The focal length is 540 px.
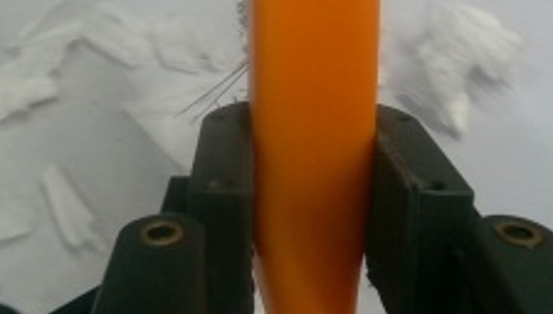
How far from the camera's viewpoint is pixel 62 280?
8.52 inches

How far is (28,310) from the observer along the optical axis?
0.687 ft

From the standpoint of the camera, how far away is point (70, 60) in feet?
0.88

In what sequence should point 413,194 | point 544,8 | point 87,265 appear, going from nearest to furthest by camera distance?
point 413,194, point 87,265, point 544,8

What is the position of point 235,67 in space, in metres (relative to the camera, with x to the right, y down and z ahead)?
(-0.021, -0.046, 0.276)

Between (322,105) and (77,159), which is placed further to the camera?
(77,159)

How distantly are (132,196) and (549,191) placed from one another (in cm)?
19.5

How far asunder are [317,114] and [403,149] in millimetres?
15

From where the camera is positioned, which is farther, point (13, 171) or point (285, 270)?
point (13, 171)

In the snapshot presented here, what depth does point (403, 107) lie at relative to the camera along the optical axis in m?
0.27

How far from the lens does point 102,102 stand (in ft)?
0.85

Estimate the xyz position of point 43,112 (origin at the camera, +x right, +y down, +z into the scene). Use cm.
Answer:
(-11.2, -2.1, 25.2)

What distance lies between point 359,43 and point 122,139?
0.18 m

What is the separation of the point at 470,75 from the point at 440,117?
0.03 m

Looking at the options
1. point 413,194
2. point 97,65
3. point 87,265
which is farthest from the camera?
point 97,65

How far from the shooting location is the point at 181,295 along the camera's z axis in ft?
0.20

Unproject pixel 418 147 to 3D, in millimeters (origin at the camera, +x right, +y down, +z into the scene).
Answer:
(23, -2, 89)

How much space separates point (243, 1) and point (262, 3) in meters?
0.22

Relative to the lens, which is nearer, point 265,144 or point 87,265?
point 265,144

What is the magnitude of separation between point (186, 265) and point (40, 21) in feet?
0.85

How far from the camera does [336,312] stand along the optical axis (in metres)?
0.10

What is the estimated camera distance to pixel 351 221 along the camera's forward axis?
95mm

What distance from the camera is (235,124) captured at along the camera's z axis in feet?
0.33
